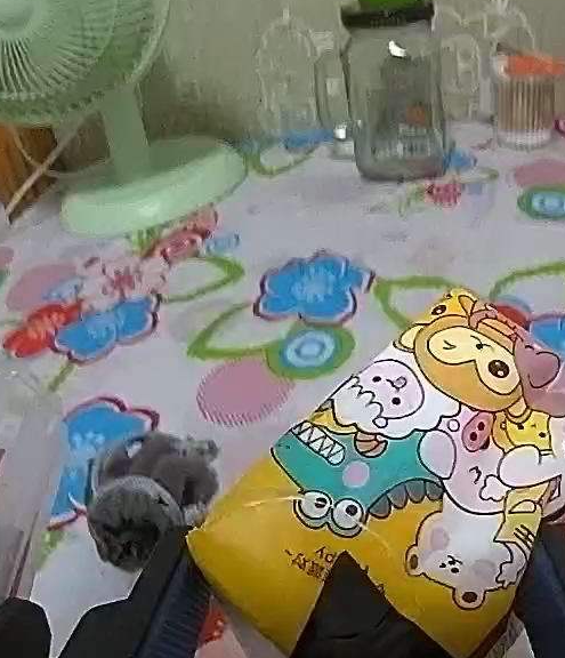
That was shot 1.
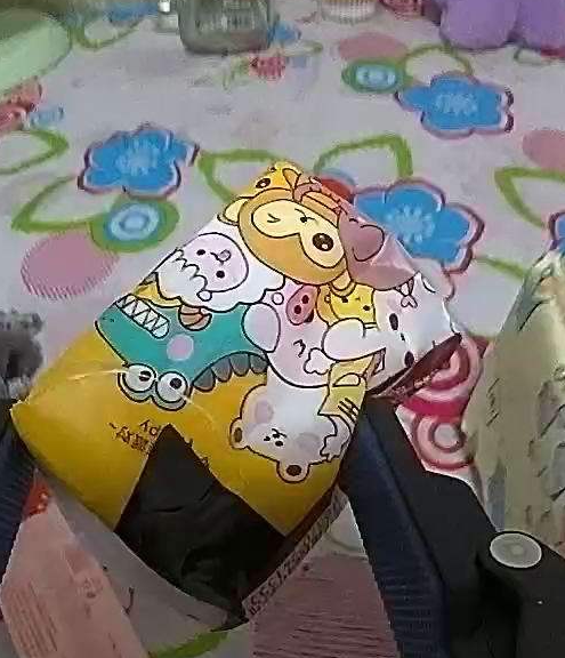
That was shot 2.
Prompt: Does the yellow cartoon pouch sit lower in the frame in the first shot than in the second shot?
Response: Yes

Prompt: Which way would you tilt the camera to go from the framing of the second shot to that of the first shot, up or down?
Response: Up

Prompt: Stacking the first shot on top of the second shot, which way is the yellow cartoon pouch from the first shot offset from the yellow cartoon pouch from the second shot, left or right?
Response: Right

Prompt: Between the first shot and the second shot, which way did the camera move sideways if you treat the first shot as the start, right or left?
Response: Right

